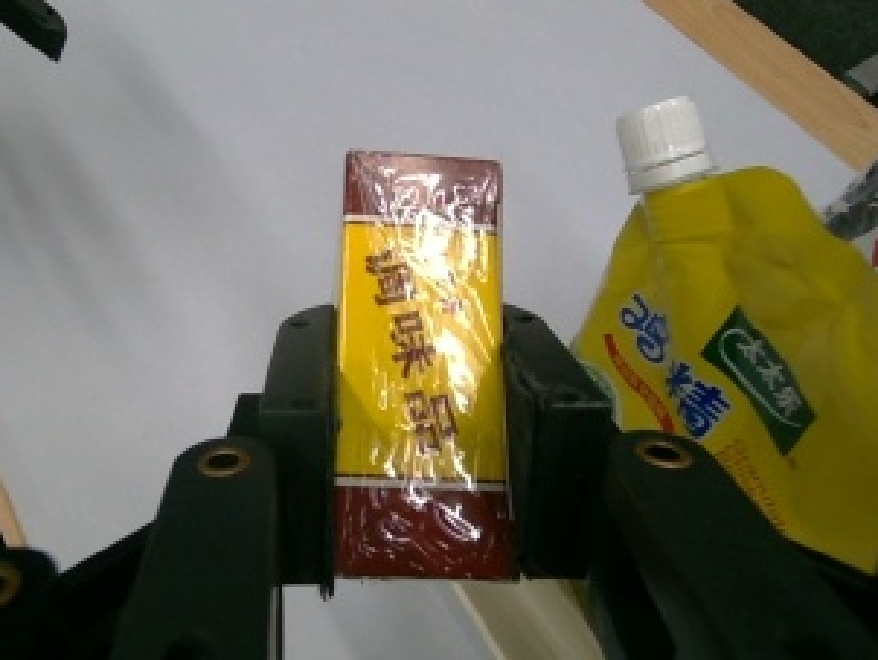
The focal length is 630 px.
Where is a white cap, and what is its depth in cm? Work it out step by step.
Pixel: (664, 152)
Opposite edges: (649, 106), (674, 180)
Span in pixels = √((674 - 649)² + (180 - 106)²) = 78 px
Actual span ≈ 2.0 cm
Depth = focal length · actual span / span in pixels = 630 · 2.0 / 78 = 16.2 cm
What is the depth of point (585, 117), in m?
0.407
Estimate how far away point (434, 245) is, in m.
0.101
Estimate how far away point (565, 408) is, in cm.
7.5
